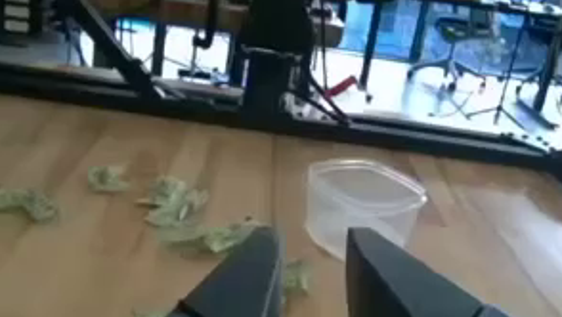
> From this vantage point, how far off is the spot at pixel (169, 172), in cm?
60.1 centimeters
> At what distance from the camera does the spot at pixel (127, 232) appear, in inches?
18.9 inches
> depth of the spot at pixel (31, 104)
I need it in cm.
73.0 centimeters
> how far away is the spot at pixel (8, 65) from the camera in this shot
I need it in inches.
31.2 inches
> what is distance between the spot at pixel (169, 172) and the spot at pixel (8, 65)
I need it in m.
0.336 meters
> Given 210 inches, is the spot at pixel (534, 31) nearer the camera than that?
yes
